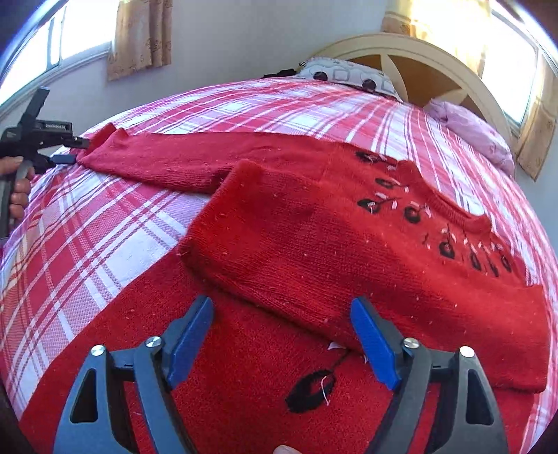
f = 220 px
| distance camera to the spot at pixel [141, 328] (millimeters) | 94 |
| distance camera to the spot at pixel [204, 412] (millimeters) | 73 |
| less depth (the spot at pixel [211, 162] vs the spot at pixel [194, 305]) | spot at pixel [194, 305] |
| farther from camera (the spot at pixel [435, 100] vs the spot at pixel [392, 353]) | spot at pixel [435, 100] |
